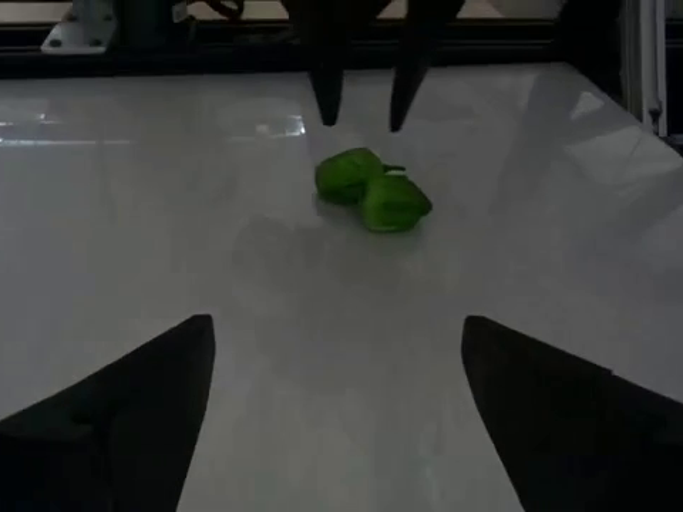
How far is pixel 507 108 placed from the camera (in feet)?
1.192

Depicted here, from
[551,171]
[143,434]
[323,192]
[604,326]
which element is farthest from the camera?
[551,171]

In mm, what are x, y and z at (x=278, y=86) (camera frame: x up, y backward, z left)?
(135, -364, 51)

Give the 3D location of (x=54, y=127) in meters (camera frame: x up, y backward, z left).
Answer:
(0.089, -0.302, 0.198)

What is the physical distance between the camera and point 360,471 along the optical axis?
0.167 m

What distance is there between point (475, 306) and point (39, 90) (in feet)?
1.143

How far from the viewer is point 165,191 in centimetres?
26.4

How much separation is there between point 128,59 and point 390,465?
0.347 meters

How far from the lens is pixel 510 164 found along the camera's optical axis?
0.310 meters

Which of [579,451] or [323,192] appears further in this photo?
[323,192]

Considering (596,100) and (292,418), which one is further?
(596,100)

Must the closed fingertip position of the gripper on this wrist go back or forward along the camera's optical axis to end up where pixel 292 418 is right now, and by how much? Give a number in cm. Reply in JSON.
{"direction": "forward", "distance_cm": 6.8}

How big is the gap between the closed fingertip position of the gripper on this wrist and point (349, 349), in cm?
9.5

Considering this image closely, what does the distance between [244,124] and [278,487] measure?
0.794 ft

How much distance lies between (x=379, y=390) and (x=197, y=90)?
27.6 centimetres

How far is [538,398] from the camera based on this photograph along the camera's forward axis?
82mm

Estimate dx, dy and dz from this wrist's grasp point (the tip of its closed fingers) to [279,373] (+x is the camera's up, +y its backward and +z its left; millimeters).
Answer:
(-29, -81, 27)

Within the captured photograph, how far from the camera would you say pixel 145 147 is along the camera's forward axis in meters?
0.293

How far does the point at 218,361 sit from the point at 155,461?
0.401ft

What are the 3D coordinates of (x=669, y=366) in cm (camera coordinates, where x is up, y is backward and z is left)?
(-4.8, -21.1, -14.2)

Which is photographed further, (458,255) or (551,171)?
(551,171)

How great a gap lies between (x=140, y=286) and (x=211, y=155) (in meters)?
0.112

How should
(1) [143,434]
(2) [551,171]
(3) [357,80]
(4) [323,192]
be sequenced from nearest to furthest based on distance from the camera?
(1) [143,434]
(4) [323,192]
(2) [551,171]
(3) [357,80]

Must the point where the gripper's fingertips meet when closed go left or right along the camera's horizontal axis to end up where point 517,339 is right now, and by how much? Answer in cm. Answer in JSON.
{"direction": "right", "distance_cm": 3.4}

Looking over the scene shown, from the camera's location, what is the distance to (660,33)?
0.364 metres

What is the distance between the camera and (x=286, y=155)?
11.76 inches

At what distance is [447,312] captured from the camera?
22.1 centimetres
